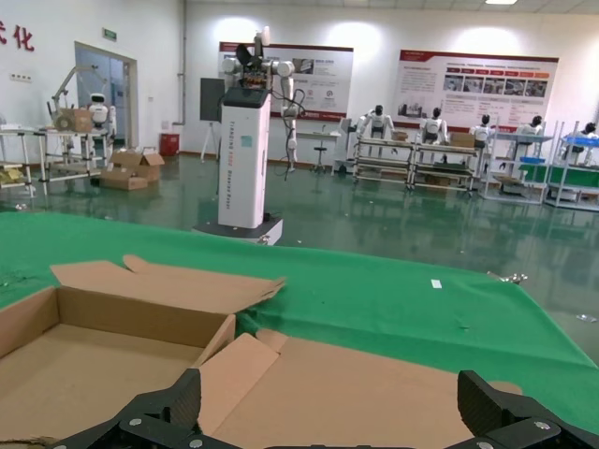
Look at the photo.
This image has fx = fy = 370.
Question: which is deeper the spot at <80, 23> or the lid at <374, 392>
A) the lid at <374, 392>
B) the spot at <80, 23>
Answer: B

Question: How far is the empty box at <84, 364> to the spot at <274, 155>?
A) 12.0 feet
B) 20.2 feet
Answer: B

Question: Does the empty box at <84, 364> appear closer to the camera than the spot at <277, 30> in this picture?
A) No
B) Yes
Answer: B

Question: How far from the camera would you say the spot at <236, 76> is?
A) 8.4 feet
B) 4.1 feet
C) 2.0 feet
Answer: A

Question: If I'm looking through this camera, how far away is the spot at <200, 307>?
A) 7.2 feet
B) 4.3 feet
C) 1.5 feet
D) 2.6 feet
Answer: C

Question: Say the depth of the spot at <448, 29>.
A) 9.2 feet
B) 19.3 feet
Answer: B

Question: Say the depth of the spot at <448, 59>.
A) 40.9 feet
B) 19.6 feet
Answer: B

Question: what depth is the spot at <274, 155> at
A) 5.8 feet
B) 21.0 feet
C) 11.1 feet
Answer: B

